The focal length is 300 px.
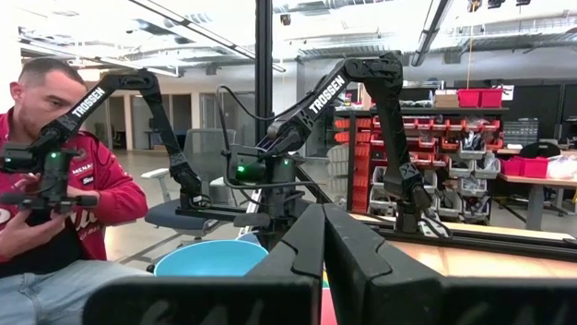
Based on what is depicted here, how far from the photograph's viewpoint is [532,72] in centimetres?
401.0

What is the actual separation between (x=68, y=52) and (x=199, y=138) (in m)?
3.731

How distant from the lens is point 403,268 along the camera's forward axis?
0.196ft

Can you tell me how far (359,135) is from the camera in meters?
2.599

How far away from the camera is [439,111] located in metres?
2.009

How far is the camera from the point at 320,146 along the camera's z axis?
4233mm

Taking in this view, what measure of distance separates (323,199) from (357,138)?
1.987 m

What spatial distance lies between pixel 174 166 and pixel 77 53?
16.626 ft

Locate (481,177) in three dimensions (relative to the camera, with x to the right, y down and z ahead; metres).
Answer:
(1.279, 0.101, 1.938)

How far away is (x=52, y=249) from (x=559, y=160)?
254.4 centimetres

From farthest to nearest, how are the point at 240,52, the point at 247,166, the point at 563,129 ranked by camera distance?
the point at 240,52 > the point at 563,129 > the point at 247,166

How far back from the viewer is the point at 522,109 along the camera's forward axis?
3607mm

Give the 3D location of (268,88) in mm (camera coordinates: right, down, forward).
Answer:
(-50, -186, 748)

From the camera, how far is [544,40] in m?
3.909

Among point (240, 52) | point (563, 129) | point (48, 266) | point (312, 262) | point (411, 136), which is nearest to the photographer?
point (312, 262)

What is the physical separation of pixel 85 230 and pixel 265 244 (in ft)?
1.462

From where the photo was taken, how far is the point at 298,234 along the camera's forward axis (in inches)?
3.04

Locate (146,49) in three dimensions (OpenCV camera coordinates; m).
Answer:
(-2.214, -1.755, 4.618)

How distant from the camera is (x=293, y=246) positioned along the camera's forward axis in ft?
0.231

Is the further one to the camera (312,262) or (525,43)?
(525,43)

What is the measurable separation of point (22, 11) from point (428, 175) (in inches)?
193.86

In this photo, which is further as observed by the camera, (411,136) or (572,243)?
(411,136)
